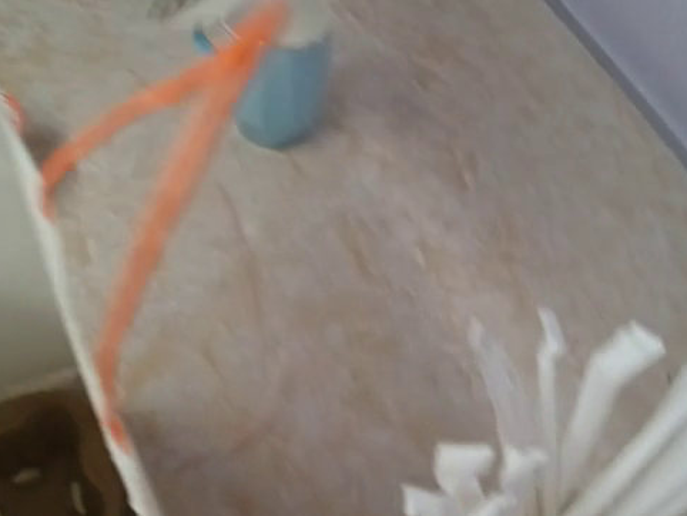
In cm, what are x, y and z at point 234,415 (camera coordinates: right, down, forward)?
(-6.8, 9.9, 45.0)

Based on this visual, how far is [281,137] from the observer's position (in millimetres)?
571

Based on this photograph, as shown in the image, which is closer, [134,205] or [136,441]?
[136,441]

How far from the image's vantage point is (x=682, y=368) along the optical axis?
49.8cm

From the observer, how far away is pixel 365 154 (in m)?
0.591

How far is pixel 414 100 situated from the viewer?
636mm

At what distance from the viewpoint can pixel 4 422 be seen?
1.371 ft

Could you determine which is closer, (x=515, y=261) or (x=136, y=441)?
(x=136, y=441)

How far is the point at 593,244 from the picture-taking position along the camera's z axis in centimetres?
55.8

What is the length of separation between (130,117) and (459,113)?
0.932ft

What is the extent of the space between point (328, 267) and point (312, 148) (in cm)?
11.7

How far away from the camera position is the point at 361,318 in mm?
500

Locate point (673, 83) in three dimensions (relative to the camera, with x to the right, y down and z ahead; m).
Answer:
(0.321, -0.170, 0.656)

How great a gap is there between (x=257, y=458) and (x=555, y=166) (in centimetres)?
35.2

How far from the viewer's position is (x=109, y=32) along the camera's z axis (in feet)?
2.152

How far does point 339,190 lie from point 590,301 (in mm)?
210

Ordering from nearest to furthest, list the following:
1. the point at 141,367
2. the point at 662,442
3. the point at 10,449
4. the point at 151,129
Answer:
1. the point at 662,442
2. the point at 10,449
3. the point at 141,367
4. the point at 151,129

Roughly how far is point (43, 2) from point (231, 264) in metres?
0.377

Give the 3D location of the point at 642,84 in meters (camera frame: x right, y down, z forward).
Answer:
(0.304, -0.177, 0.695)

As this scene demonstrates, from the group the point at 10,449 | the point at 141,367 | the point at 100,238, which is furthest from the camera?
the point at 100,238

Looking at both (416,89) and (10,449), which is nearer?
(10,449)

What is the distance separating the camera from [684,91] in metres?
0.644

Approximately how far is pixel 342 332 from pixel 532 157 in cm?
24.3
